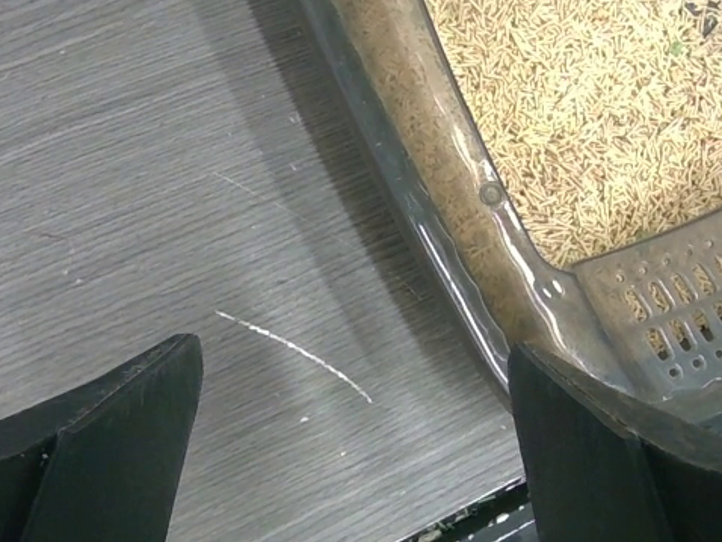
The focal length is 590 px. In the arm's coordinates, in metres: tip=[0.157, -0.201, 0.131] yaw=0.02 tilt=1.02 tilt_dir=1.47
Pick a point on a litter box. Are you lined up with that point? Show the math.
Litter box: pixel (701, 317)
Spot straight below the gripper: (303, 354)
Error right in the image ≈ 0.136 m
Error up in the image ≈ 0.013 m
Image right, in the arm's axes = (cos(yaw), sin(yaw)) = (cos(0.02), sin(0.02)) = (1.000, 0.020)
Image up, in the arm's axes = (-sin(yaw), cos(yaw)) = (-0.020, 1.000)
Move = error right × image right + error up × image up = 0.136 × (1.000, 0.020) + 0.013 × (-0.020, 1.000) = (0.136, 0.016) m
Goal = tip + move = (0.157, -0.201) + (0.136, 0.016) = (0.293, -0.185) m
Distance to move = √(0.136² + 0.016²) = 0.137 m
Lined up (within 0.02 m)? 0.137 ≥ 0.02, so no
